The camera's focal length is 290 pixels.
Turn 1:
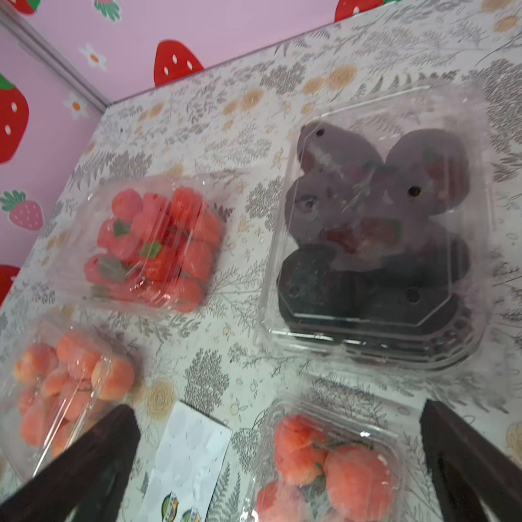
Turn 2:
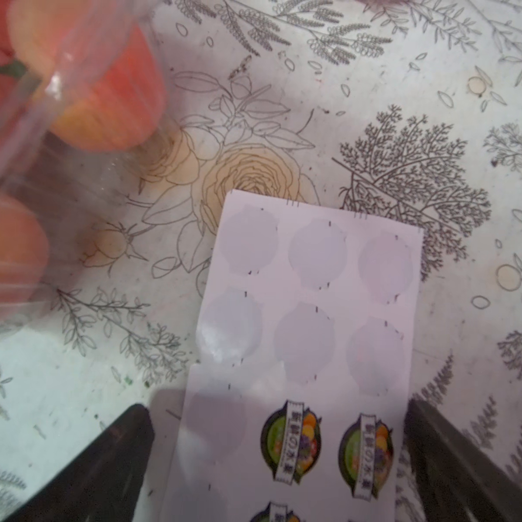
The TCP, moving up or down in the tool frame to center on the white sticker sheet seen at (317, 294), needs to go 2.9 cm up.
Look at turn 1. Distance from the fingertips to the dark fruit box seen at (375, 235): 13.6 cm.
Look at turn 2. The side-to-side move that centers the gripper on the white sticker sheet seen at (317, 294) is 1.3 cm to the right.
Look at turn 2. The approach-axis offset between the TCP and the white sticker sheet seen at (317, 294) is 2.6 cm.
